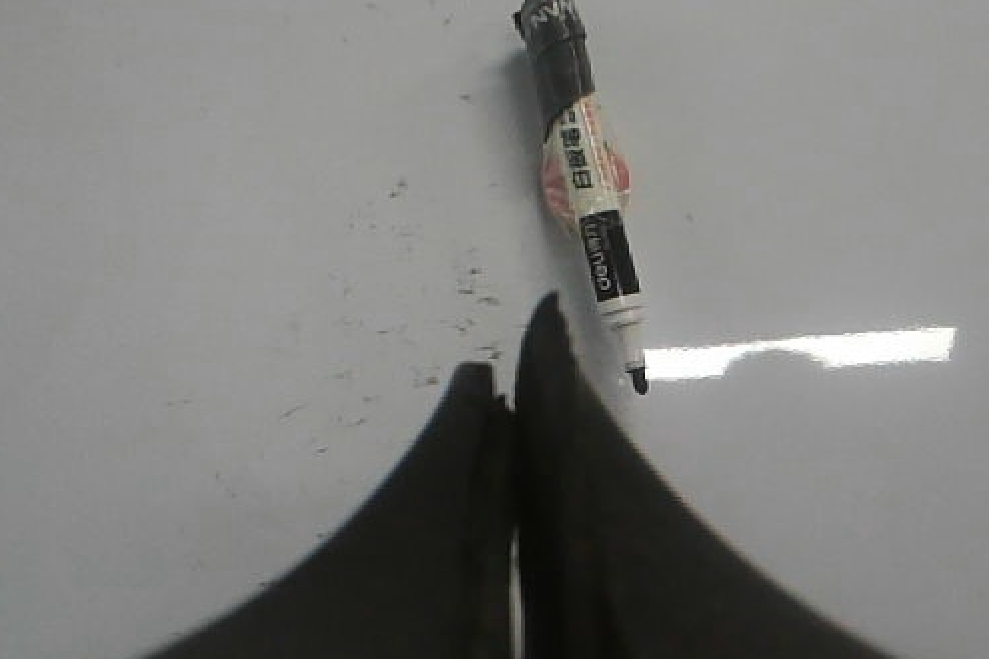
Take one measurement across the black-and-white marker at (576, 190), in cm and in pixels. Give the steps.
Physical size ≈ 2.9 cm
Endpoints: (542, 196), (627, 182)
Size in the image = sqrt((627 - 542)^2 + (196 - 182)^2) = 86 px
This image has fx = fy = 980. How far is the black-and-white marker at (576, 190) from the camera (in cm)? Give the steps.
Distance = focal length * physical size / size in the image = 980 * 2.9 / 86 = 33.0 cm
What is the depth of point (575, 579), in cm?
7.7
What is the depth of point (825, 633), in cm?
6.7
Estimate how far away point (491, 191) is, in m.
0.34
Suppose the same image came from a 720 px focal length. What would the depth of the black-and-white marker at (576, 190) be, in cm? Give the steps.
Distance = focal length * physical size / size in the image = 720 * 2.9 / 86 = 24.3 cm
